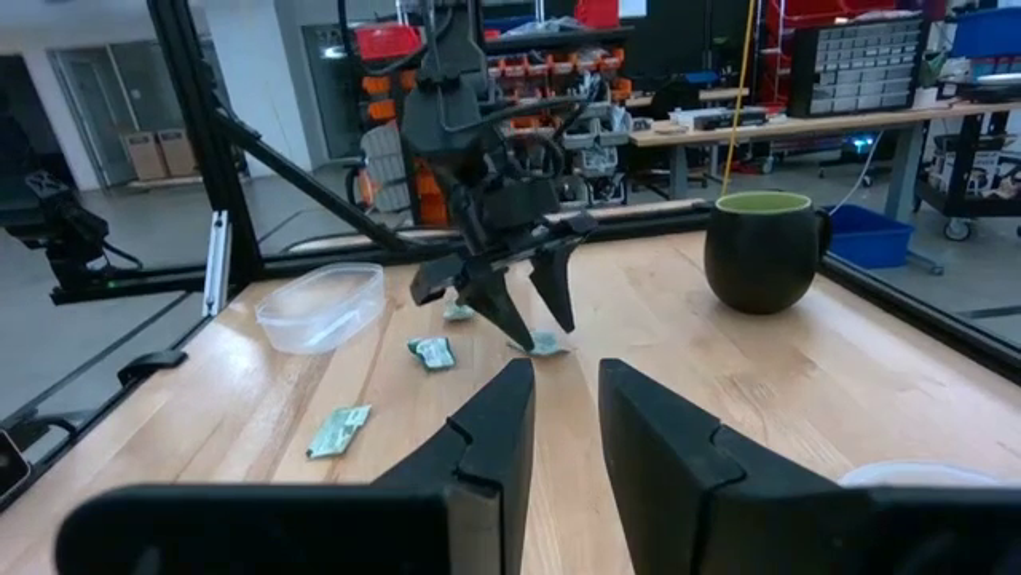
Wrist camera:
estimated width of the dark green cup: 10.6 cm
